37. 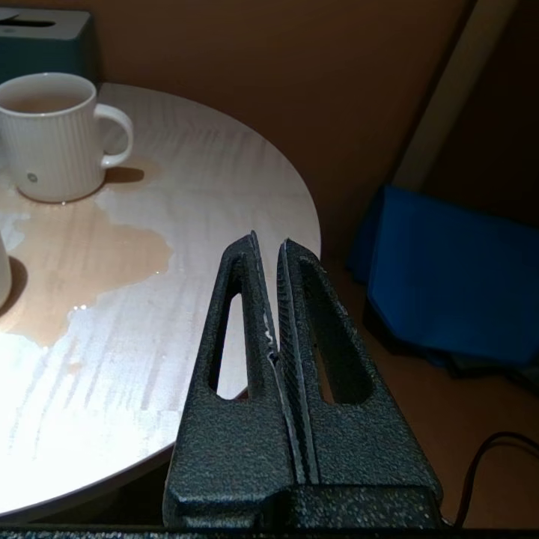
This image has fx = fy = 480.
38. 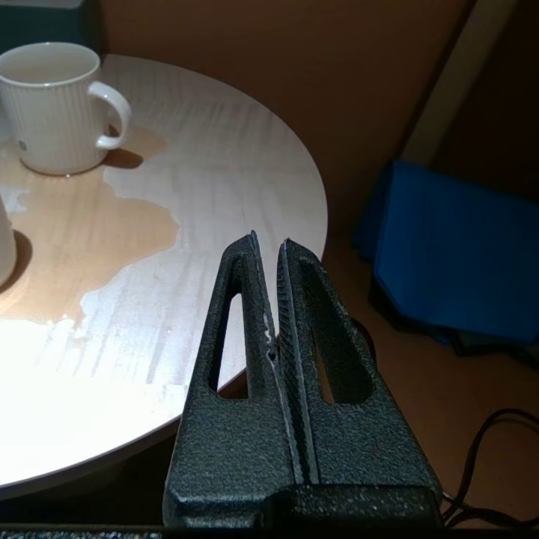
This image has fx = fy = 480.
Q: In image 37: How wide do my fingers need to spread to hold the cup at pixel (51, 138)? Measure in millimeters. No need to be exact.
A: 114
